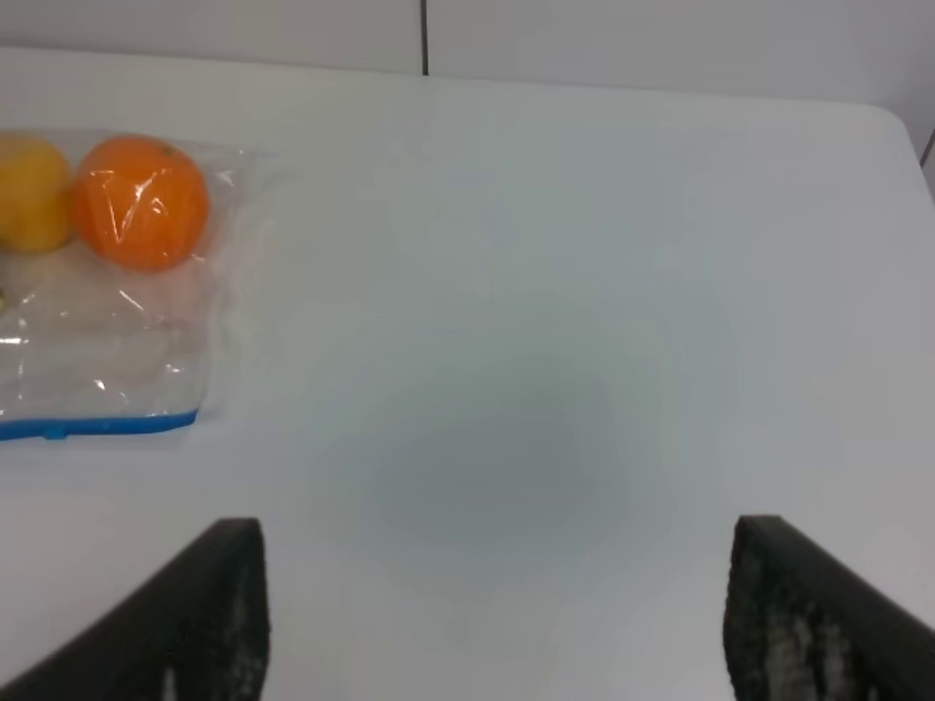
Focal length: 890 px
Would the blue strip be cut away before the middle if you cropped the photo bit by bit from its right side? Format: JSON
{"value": "no"}
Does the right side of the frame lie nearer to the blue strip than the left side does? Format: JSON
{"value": "no"}
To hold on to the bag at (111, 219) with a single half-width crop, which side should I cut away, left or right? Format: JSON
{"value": "right"}
